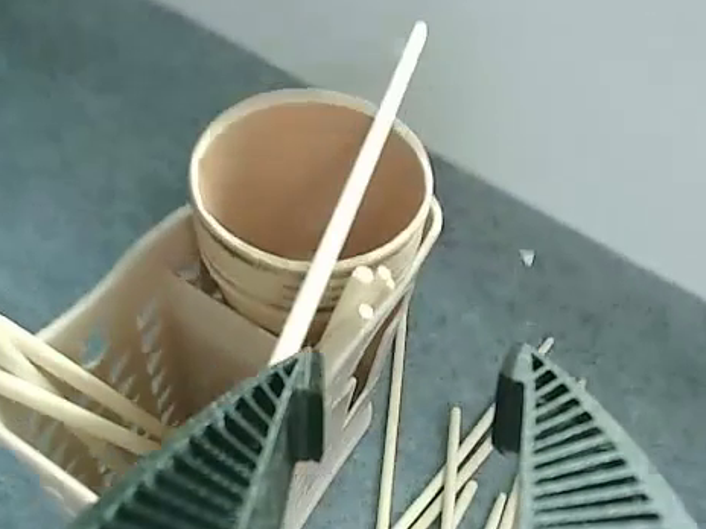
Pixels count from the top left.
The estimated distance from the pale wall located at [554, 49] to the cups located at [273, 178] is 9.3 inches.
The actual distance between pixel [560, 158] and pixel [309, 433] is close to 14.5 inches.
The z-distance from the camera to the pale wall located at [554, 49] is 15.8 inches.
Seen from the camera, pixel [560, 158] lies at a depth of 17.6 inches.
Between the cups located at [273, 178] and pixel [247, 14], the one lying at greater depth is pixel [247, 14].
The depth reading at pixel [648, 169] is 16.4 inches.
